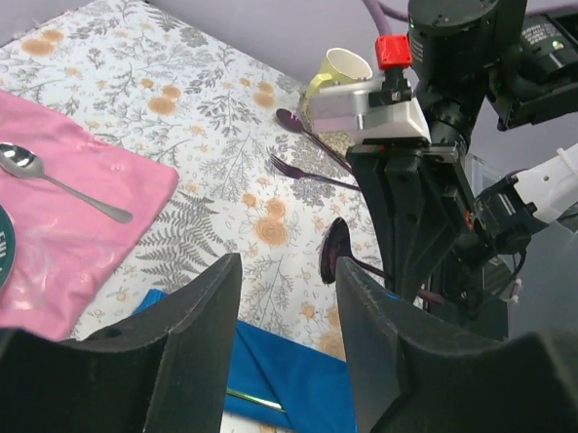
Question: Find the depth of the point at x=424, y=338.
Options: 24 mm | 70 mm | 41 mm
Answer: 70 mm

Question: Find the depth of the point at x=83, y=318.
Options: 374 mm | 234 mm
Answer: 374 mm

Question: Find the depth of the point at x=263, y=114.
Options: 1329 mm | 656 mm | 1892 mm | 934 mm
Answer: 656 mm

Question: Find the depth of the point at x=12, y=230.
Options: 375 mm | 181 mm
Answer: 375 mm

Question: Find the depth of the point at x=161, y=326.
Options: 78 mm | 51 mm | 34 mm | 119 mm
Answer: 78 mm

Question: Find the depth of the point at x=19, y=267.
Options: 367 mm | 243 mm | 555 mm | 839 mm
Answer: 367 mm

